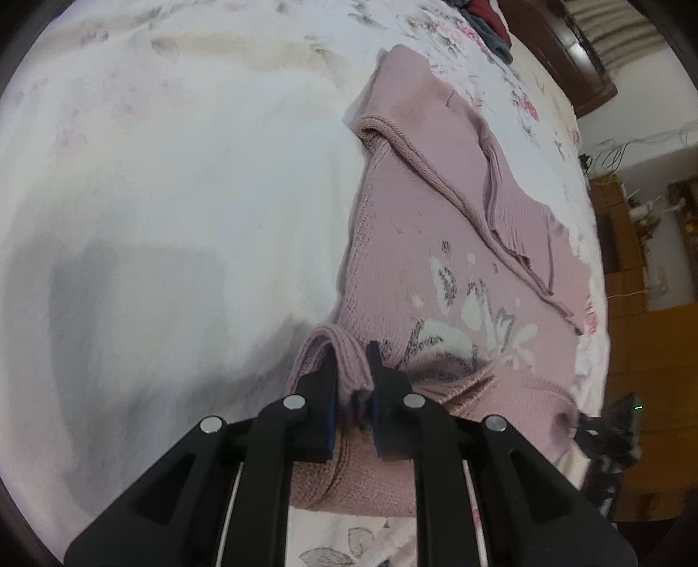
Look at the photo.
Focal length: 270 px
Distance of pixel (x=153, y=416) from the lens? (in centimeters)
8cm
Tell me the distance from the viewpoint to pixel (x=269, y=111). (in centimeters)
13cm
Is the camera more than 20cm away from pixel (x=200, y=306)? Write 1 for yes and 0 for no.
0
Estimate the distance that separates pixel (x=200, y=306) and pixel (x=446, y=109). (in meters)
0.30m
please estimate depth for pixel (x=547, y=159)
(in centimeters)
45cm
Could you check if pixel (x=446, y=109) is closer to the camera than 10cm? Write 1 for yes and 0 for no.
0
